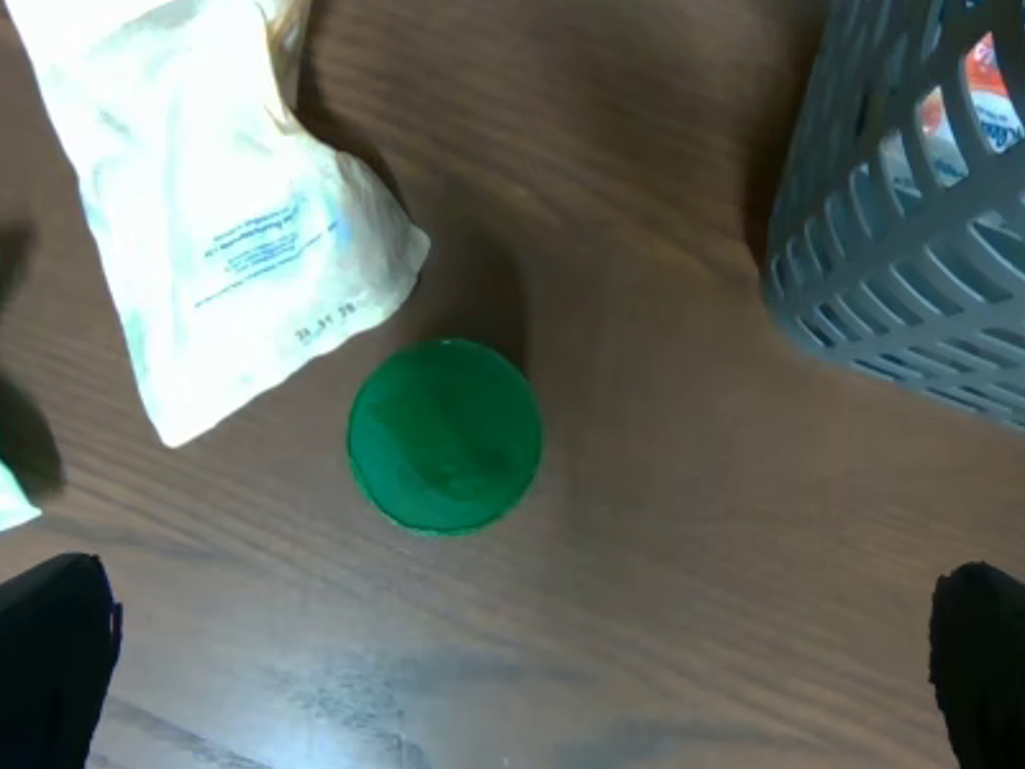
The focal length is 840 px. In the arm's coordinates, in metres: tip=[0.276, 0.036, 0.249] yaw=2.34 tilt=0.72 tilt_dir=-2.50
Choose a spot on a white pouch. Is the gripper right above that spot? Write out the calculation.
White pouch: at (260, 244)
Spot straight below the gripper: (450, 548)
Offset right in the image ≈ -0.080 m
Offset up in the image ≈ 0.116 m
Image right, in the arm's axes = (cos(yaw), sin(yaw)) = (cos(2.34), sin(2.34)) = (-0.696, 0.718)
Image up, in the arm's axes = (-sin(yaw), cos(yaw)) = (-0.718, -0.696)
Move = offset right × image right + offset up × image up = -0.080 × (-0.696, 0.718) + 0.116 × (-0.718, -0.696) = (-0.028, -0.138) m
Goal = tip + move = (0.276, 0.036) + (-0.028, -0.138) = (0.248, -0.102) m
Length of the move = √((-0.028)² + (-0.138)²) = 0.141 m
Lined up (within 0.02 m)? 0.141 ≥ 0.02, so no
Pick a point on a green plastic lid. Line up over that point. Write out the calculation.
Green plastic lid: at (444, 416)
Spot straight below the gripper: (450, 548)
Offset right in the image ≈ -0.006 m
Offset up in the image ≈ 0.044 m
Image right, in the arm's axes = (cos(yaw), sin(yaw)) = (cos(2.34), sin(2.34)) = (-0.696, 0.718)
Image up, in the arm's axes = (-sin(yaw), cos(yaw)) = (-0.718, -0.696)
Move = offset right × image right + offset up × image up = -0.006 × (-0.696, 0.718) + 0.044 × (-0.718, -0.696) = (-0.027, -0.035) m
Goal = tip + move = (0.276, 0.036) + (-0.027, -0.035) = (0.249, 0.001) m
Length of the move = √((-0.027)² + (-0.035)²) = 0.044 m
Lined up already (within 0.02 m)? 0.044 ≥ 0.02, so no
